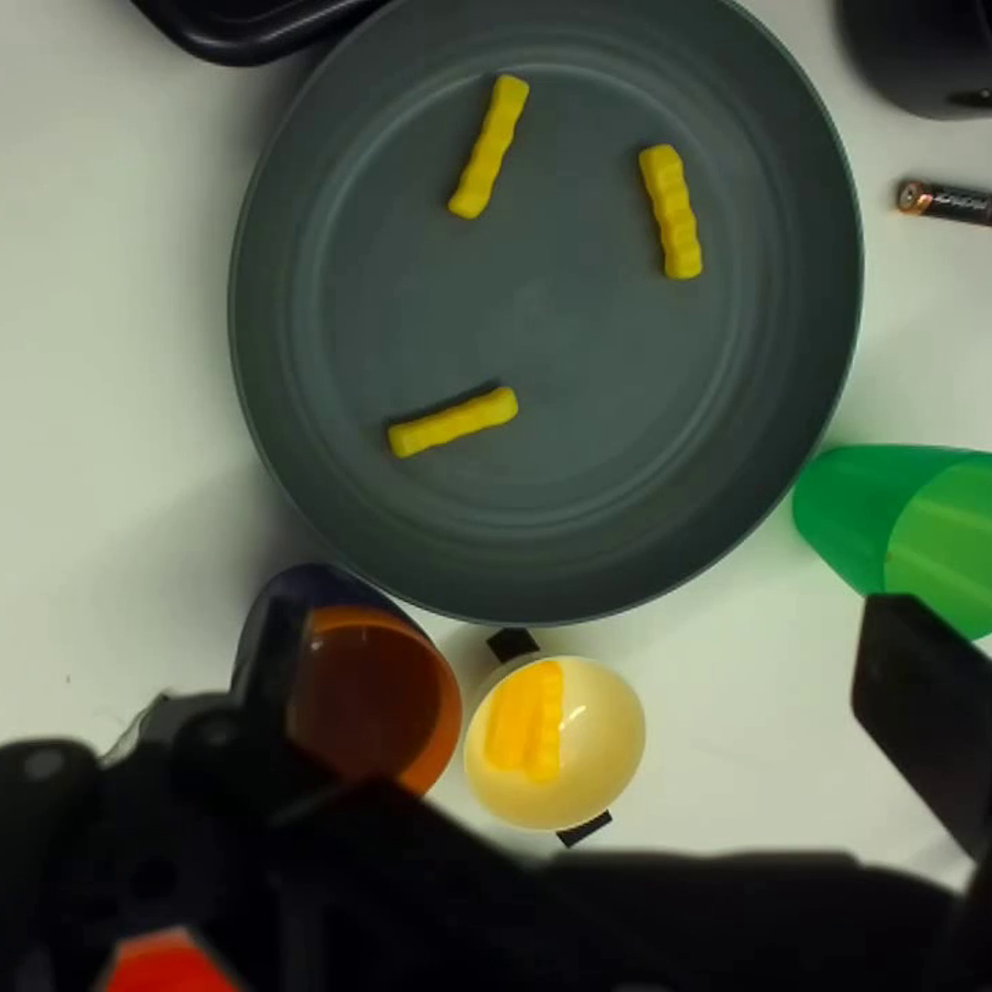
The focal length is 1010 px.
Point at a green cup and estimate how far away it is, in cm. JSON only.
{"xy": [966, 538], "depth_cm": 43.1}
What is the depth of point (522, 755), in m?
0.454
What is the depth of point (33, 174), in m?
0.362
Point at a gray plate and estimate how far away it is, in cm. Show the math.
Position in the image: (561, 325)
Edge pixels: (228, 313), (860, 313)
Apparent size = 860 - 228 = 632 px
True size ≈ 25.1 cm
Distance from the camera = focal length × true size / apparent size = 1010 × 25.1 / 632 = 40.1 cm
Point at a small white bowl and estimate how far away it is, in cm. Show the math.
Position in the image: (601, 737)
Edge pixels: (521, 828), (578, 658)
Apparent size = √((578 - 521)² + (828 - 658)²) = 179 px
True size ≈ 8.0 cm
Distance from the camera = focal length × true size / apparent size = 1010 × 8.0 / 179 = 45.1 cm
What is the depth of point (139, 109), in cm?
36.4
